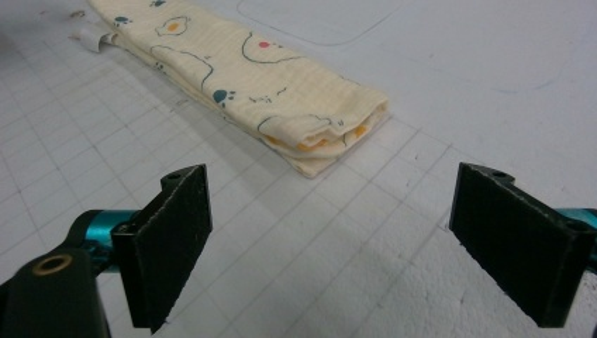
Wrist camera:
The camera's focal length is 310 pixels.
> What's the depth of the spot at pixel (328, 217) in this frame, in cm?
15.3 centimeters.
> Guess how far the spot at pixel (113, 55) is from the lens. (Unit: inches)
10.9 inches.
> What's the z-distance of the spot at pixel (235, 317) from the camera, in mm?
129 millimeters.
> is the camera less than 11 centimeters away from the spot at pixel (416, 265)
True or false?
False.
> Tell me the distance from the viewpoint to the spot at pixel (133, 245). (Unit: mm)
62 millimeters.
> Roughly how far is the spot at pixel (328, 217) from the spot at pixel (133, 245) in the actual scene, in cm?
10.3 centimeters.
